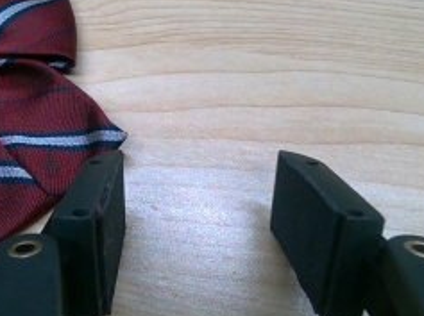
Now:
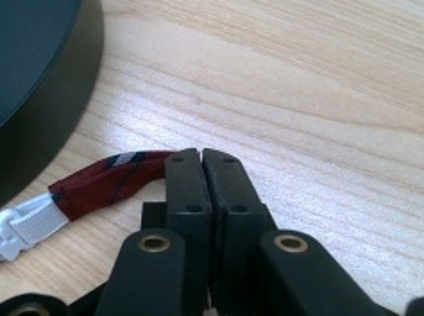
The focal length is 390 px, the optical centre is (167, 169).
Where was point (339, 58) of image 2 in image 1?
out of view
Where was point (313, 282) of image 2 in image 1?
on the gripper
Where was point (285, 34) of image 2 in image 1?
out of view
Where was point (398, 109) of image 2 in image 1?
out of view
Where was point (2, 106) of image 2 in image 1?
out of view
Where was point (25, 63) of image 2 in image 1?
out of view
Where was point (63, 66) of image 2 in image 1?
out of view
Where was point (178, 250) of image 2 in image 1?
on the gripper
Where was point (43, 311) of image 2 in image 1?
on the gripper
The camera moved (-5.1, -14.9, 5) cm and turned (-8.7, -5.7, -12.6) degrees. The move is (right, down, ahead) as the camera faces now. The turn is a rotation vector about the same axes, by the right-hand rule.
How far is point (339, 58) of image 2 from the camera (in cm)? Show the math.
Same point in image 1: out of view, so can't triangulate
Depth by eye ≈ 13.4 cm
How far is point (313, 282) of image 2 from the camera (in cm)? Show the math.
Same point in image 1: it moves with the camera, so can't triangulate
Depth by eye ≈ 6.0 cm
